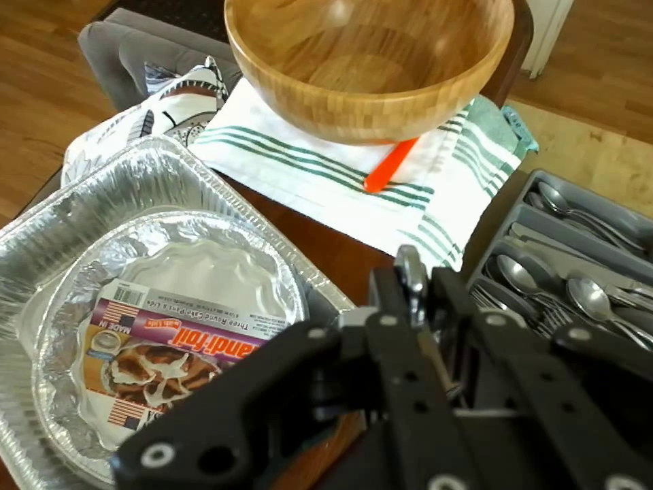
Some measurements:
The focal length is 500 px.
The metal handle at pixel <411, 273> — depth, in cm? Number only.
15.5
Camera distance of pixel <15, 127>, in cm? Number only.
198.1
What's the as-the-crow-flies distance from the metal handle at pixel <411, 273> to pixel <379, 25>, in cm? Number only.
52.8
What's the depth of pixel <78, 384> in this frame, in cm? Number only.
42.6
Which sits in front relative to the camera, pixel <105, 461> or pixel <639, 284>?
pixel <105, 461>
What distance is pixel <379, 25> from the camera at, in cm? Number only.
60.5
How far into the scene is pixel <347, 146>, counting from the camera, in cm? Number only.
55.4
